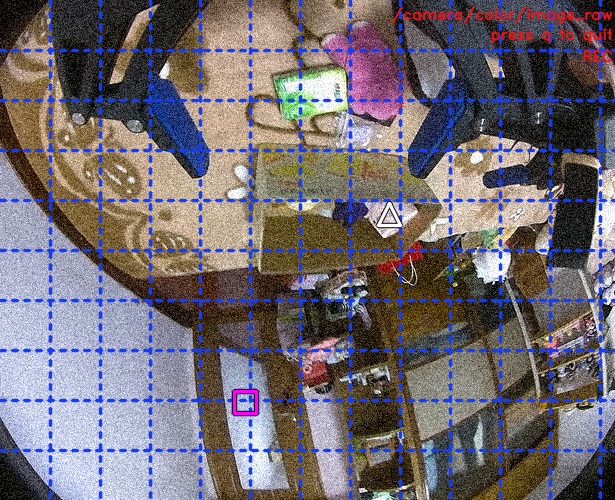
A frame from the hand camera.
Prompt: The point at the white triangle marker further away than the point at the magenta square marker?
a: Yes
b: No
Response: b

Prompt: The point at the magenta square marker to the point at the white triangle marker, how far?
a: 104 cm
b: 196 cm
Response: b

